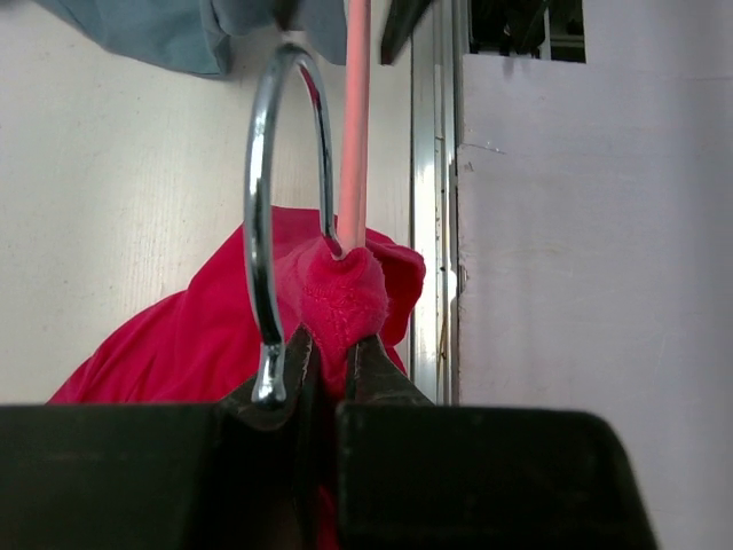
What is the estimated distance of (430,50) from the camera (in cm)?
42.5

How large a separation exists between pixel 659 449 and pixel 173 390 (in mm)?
402

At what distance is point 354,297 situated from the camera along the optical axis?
118 millimetres

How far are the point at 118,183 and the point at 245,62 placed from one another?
0.160 meters

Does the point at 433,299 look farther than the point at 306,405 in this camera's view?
Yes

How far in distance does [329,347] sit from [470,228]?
30.9cm

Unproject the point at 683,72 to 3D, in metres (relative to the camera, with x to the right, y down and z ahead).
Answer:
(0.317, -0.201, 0.433)

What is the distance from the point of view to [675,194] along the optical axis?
0.413 meters

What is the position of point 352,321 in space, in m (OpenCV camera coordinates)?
(-0.002, 0.011, 0.117)

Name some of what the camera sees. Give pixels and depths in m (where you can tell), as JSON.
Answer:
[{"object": "hanger", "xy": [353, 115]}, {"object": "t-shirt", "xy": [172, 344], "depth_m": 0.359}]

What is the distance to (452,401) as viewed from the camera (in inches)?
14.93

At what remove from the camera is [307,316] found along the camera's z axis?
0.393 ft

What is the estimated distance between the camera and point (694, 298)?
1.310 ft

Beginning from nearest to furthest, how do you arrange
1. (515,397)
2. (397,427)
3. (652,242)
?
(397,427)
(515,397)
(652,242)

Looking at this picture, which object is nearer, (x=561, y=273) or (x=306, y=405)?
(x=306, y=405)

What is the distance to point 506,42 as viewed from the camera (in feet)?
1.391

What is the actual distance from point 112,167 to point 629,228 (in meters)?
0.468

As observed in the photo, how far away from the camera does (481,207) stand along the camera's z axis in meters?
0.401
